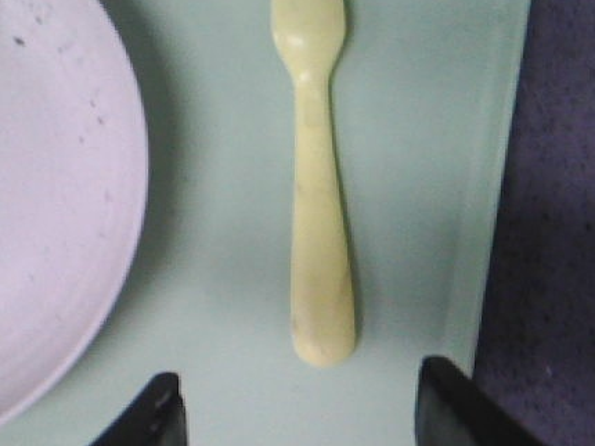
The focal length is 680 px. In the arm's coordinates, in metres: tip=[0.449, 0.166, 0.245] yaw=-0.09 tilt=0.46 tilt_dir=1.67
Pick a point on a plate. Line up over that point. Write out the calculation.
Plate: pixel (32, 173)
Where the gripper would land: (342, 355)
Offset right in the picture ≈ -0.106 m
Offset up in the picture ≈ 0.066 m
Picture right, in the arm's axes = (cos(yaw), sin(yaw)) = (cos(-0.09), sin(-0.09)) = (0.996, -0.090)
Picture up, in the arm's axes = (-sin(yaw), cos(yaw)) = (0.090, 0.996)
Move = offset right × picture right + offset up × picture up = -0.106 × (0.996, -0.090) + 0.066 × (0.090, 0.996) = (-0.100, 0.075) m
Target = tip + move = (0.449, 0.166) + (-0.100, 0.075) = (0.349, 0.241) m
Length of the move = √((-0.100)² + 0.075²) = 0.125 m
Lined up to begin with (within 0.02 m)? 0.125 ≥ 0.02, so no
